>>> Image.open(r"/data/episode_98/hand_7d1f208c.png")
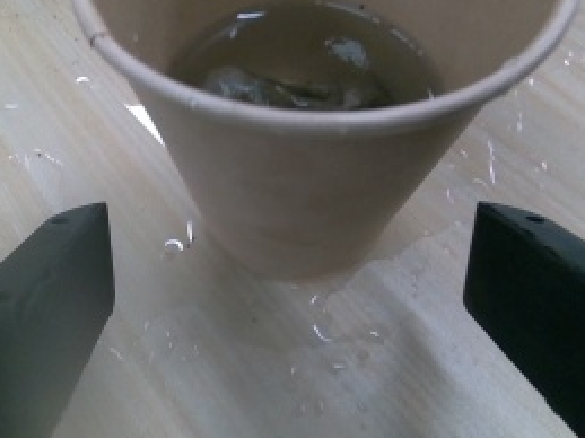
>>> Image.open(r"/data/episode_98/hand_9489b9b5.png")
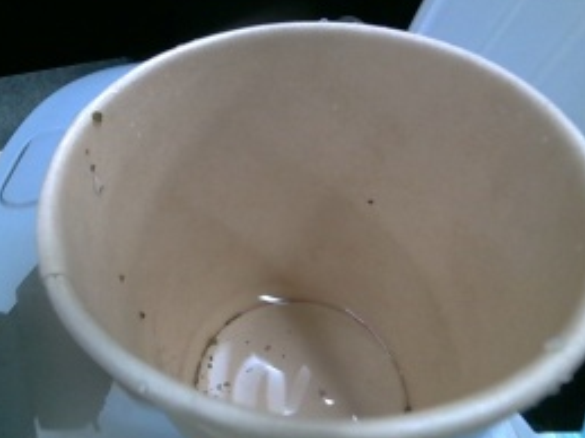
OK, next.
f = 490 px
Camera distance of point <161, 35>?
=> 1421 millimeters
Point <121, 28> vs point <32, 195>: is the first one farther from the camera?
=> yes
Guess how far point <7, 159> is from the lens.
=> 188 millimeters
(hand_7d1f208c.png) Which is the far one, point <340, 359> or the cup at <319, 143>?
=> point <340, 359>
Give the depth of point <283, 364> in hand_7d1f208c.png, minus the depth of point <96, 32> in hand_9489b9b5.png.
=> -1213 millimeters
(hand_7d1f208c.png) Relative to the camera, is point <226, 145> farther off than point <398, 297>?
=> no
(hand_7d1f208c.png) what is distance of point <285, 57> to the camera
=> 116 millimeters
